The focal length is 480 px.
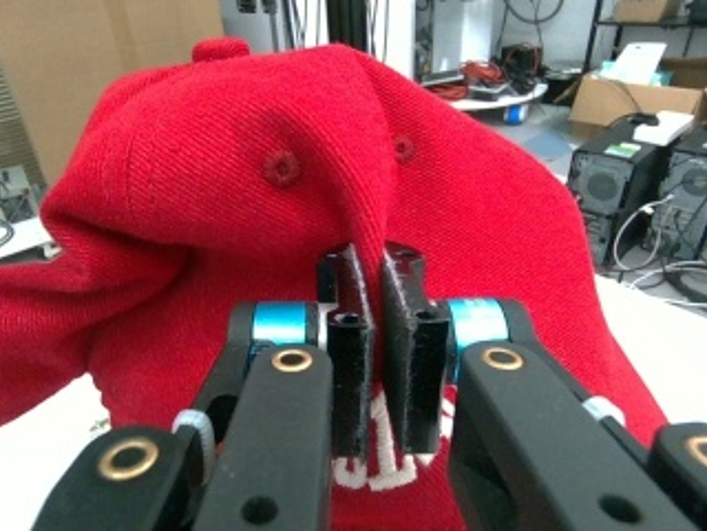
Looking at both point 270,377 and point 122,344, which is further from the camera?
point 122,344

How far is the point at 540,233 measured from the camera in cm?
14.1

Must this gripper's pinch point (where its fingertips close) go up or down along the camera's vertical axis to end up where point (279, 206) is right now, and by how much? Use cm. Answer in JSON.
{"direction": "up", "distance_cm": 1.9}

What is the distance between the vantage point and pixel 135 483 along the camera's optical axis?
0.05m

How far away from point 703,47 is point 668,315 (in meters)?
2.72

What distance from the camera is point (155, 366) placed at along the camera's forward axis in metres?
0.14

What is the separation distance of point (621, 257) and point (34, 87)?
1.95 meters

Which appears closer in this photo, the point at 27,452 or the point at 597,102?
the point at 27,452

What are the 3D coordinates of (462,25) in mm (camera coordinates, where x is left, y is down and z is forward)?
(-608, -1348, 2740)

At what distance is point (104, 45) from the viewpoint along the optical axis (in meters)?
1.53

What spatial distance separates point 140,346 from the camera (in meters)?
0.14

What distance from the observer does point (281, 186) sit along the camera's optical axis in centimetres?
9.8

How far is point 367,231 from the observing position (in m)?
0.10

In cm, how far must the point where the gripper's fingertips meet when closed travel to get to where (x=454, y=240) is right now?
3.8

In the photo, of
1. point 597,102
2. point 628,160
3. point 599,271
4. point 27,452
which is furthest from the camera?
point 597,102

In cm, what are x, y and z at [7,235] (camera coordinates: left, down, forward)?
(129.1, -11.2, 168.7)

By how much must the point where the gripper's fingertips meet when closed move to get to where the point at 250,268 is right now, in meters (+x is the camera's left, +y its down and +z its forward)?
(0.027, -0.006, 0.013)

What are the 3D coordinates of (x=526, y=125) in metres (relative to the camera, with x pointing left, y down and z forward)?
(-0.940, -0.768, 2.697)

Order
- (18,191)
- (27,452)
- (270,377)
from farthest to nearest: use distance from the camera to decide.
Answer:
1. (18,191)
2. (27,452)
3. (270,377)

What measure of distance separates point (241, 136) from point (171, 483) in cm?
6.7

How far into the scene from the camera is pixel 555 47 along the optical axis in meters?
3.08

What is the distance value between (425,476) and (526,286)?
5.9cm

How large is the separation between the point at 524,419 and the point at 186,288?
102 mm

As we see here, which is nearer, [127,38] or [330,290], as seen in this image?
[330,290]

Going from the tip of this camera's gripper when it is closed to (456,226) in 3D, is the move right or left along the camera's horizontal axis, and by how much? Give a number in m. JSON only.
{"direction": "right", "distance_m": 0.028}

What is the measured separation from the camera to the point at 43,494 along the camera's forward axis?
0.869ft

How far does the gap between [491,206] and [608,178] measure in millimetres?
1441
